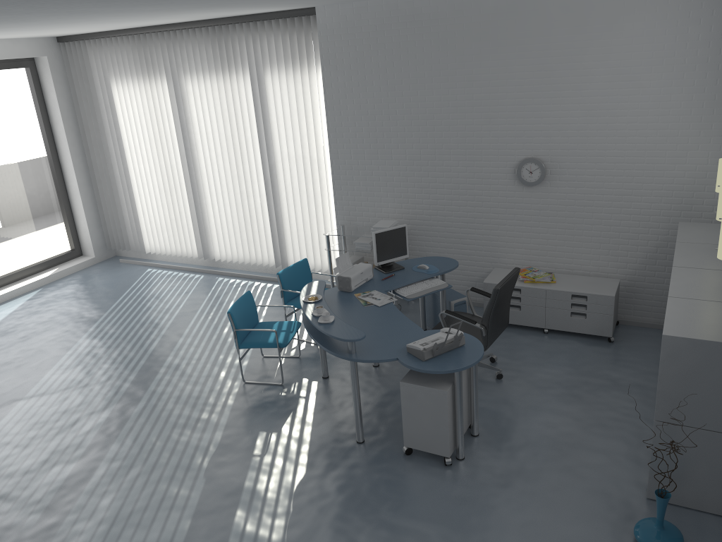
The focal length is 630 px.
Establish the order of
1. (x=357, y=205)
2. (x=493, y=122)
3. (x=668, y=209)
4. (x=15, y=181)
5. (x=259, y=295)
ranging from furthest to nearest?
(x=15, y=181)
(x=259, y=295)
(x=357, y=205)
(x=493, y=122)
(x=668, y=209)

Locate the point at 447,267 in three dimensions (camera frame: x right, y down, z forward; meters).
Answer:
(0.82, -0.04, 5.93)

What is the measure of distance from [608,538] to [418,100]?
4380 millimetres

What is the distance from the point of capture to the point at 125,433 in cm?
508

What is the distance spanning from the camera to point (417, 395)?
430 centimetres

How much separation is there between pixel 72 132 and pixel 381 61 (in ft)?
16.2

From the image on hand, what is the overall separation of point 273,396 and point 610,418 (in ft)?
8.98

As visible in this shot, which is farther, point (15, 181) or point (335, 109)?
point (15, 181)

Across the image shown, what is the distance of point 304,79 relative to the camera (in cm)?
701

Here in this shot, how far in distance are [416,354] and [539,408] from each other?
1.32 meters

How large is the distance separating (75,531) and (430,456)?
2425mm

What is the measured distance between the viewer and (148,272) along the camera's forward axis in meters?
8.86

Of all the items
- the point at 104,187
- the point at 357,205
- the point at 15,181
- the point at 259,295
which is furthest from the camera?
the point at 104,187

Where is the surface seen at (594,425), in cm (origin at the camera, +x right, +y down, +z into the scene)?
(175, 116, 468)

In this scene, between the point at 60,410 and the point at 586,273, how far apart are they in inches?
200

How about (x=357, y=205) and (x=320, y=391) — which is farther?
(x=357, y=205)

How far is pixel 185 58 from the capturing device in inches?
302

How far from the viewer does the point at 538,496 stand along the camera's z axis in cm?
403

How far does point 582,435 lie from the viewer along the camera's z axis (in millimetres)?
4581

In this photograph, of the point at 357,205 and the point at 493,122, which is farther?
the point at 357,205

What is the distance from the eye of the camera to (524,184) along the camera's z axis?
6134 mm

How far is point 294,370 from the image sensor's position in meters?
5.84

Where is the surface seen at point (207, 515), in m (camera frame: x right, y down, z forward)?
(-1.01, 1.60, 4.11)
